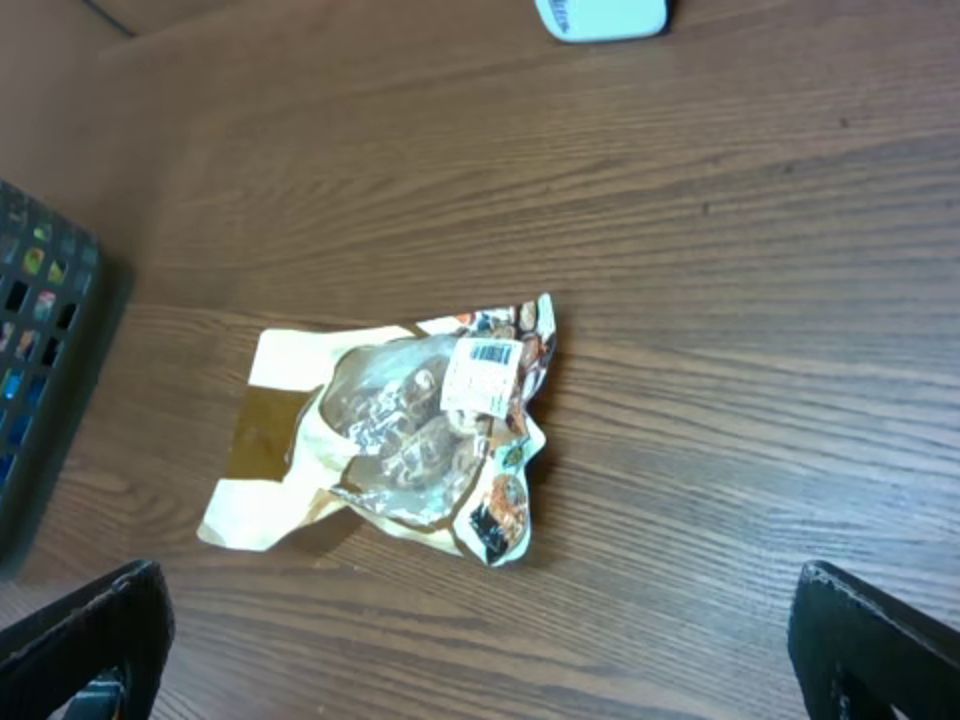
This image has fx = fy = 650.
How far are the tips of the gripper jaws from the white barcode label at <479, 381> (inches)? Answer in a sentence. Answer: Distance from the claw tips to the white barcode label at <479, 381> is estimated at 10.5 in.
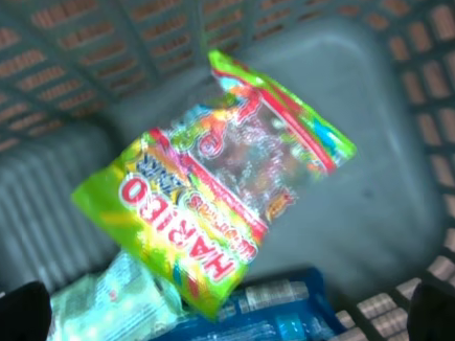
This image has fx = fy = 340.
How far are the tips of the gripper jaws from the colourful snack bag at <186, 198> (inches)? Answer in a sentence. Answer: Distance from the claw tips to the colourful snack bag at <186, 198> is estimated at 6.4 in.
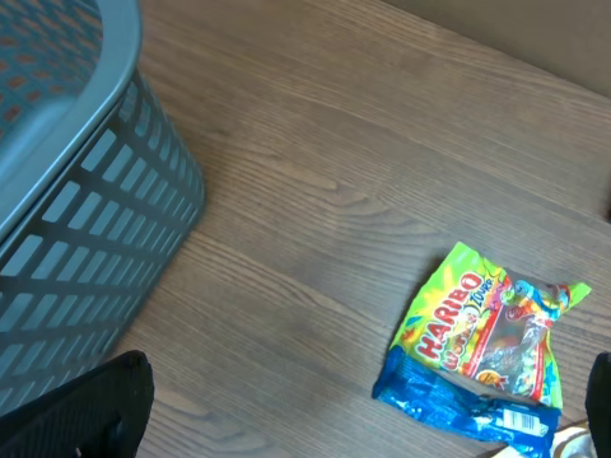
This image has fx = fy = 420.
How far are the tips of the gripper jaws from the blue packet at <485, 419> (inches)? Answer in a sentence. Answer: Distance from the claw tips to the blue packet at <485, 419> is estimated at 14.3 in.
